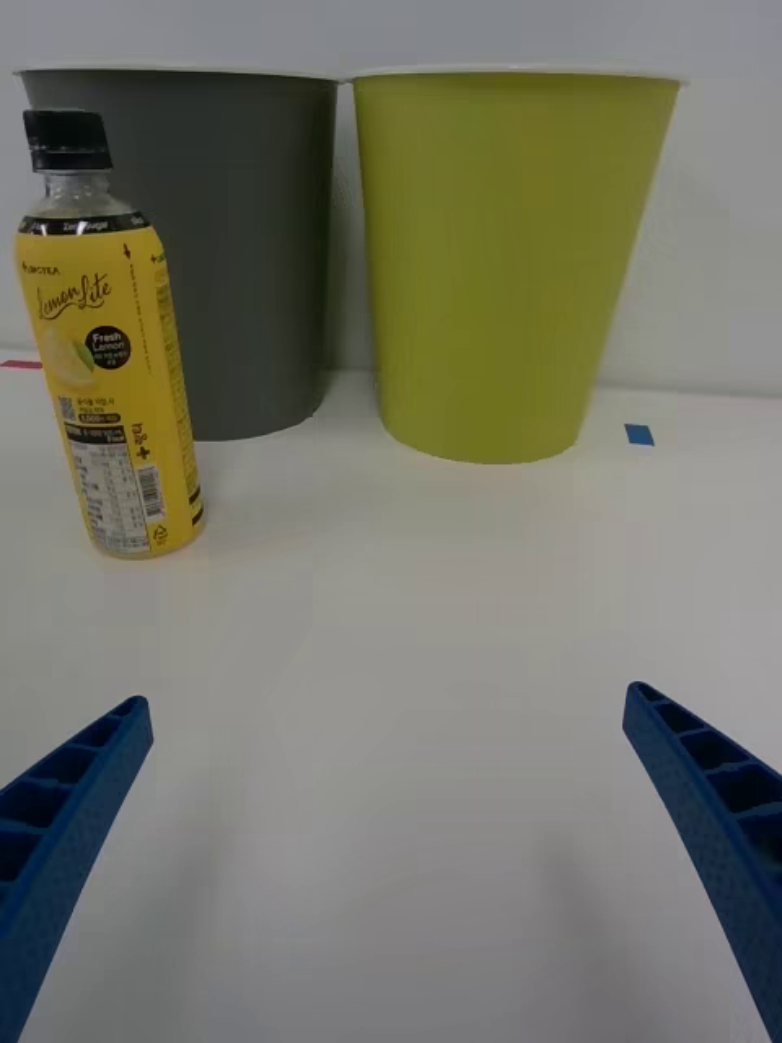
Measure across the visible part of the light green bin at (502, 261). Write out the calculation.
Actual span ≈ 22.7 cm
Edges: (515, 74), (515, 462)
Span in pixels = 462 − 74 = 388 px
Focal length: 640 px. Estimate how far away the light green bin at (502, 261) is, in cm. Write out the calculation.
Distance = focal length × actual span ÷ span in pixels = 640 × 22.7 ÷ 388 = 37.4 cm
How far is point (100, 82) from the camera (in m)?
0.33
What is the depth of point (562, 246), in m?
0.36
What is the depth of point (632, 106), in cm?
32.8
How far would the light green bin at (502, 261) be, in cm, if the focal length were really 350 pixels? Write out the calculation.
Distance = focal length × actual span ÷ span in pixels = 350 × 22.7 ÷ 388 = 20.5 cm
